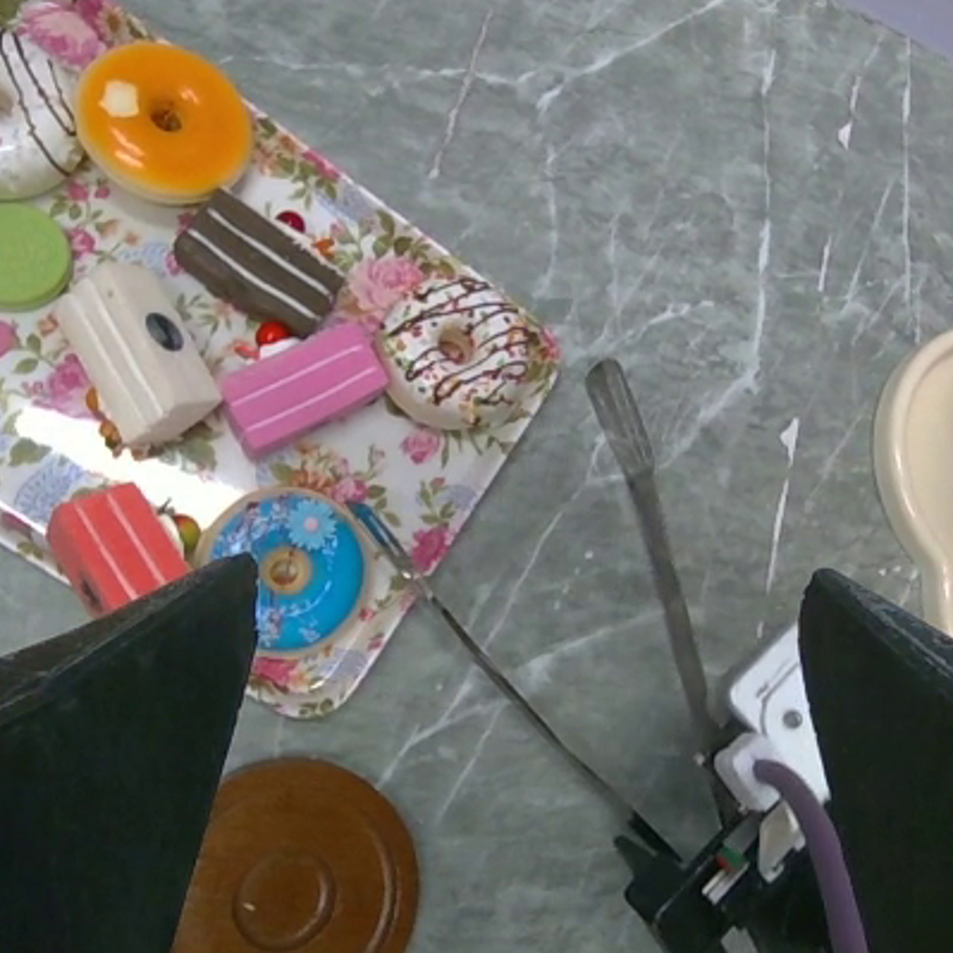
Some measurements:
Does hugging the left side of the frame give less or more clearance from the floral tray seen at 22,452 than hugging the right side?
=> Less.
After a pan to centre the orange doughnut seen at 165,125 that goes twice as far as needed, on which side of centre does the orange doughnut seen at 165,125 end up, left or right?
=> Right.
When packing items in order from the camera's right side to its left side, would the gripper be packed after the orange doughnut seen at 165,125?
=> No.
